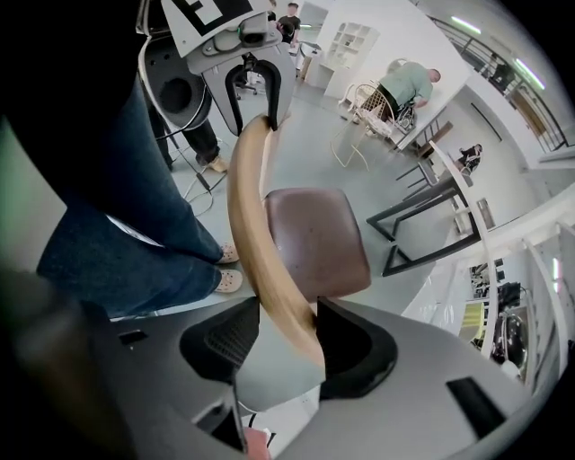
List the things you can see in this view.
I can see a curved wooden piece, a brown chair seat, black gripper jaws, another gripper, several people, a dark table-like frame, white shelves and a railing.
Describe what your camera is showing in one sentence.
My gripper's black jaws are at the lower end of a curved wooden part beside a brown chair seat, while another gripper is at its upper end and people are around a bright workshop-like room.
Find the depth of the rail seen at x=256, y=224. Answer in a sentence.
The rail seen at x=256, y=224 sits about 104 mm away.
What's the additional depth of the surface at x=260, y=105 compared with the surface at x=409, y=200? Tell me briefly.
621 mm behind.
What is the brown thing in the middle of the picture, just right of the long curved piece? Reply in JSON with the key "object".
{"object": "chair seat"}
